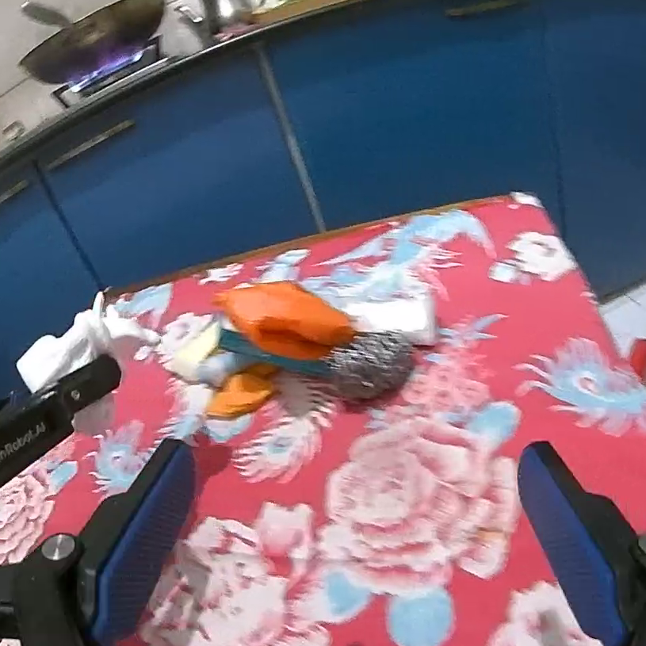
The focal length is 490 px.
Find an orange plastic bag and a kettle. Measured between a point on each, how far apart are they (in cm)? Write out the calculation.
Orange plastic bag: pixel (282, 318), depth: about 29.2 cm
Kettle: pixel (225, 3), depth: about 87.5 cm
Difference in the image plane: about 72.9 cm
Depth difference = 87.5 - 29.2 = 58.3 cm
Straight-line distance = sqrt(difference in the image plane^2 + depth difference^2) = sqrt(72.9^2 + 58.3^2) = 93.3 cm
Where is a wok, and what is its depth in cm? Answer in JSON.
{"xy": [119, 28], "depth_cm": 66.5}
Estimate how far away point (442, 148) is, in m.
0.774
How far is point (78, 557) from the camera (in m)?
0.069
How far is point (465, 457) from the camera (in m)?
0.268
